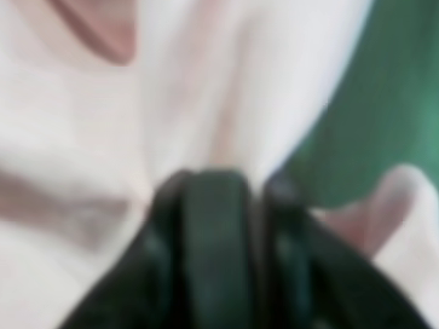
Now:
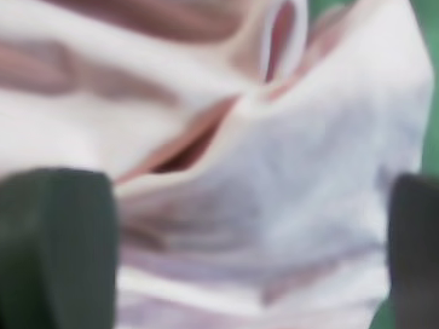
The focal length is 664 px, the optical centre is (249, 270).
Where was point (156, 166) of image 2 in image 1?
out of view
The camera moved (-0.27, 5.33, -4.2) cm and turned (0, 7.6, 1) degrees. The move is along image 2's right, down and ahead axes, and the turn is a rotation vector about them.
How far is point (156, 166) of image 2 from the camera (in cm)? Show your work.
Match in image 1: out of view, so can't triangulate
Depth ≈ 18.6 cm
